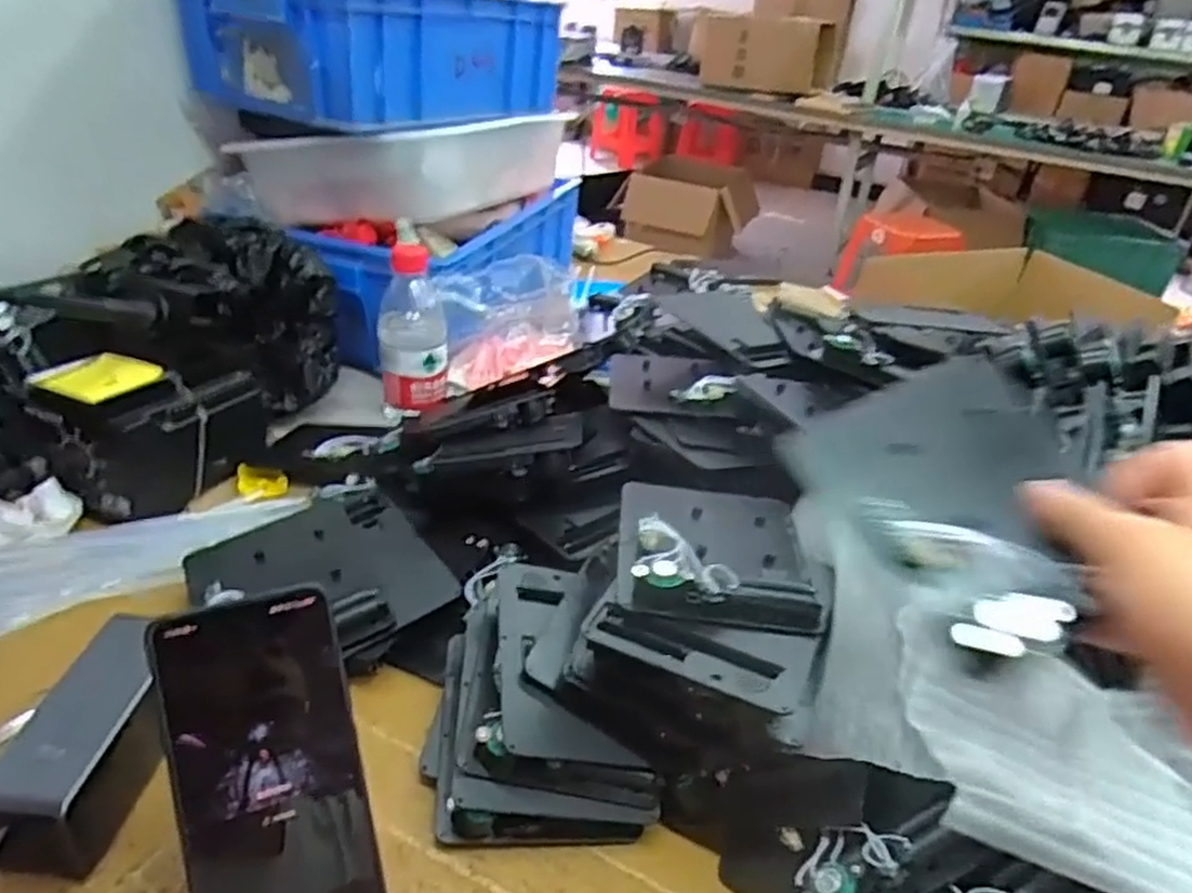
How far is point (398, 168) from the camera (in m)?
0.893
